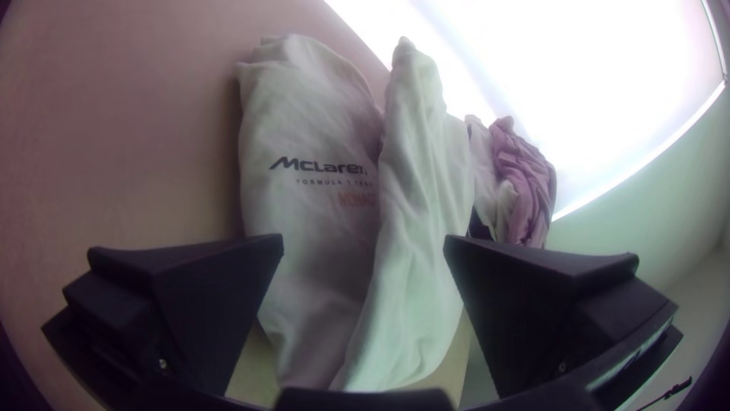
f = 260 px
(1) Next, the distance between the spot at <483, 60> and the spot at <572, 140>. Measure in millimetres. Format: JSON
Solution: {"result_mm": 336}
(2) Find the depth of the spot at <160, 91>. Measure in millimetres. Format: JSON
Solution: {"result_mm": 124}
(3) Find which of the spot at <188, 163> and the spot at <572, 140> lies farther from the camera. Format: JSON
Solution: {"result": "spot at <572, 140>"}
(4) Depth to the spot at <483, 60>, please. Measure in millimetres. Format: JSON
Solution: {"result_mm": 573}
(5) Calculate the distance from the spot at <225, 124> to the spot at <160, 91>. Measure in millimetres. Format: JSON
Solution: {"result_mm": 54}
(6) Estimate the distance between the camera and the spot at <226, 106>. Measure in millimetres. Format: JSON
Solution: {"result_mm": 162}
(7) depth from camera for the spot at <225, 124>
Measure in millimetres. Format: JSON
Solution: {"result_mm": 156}
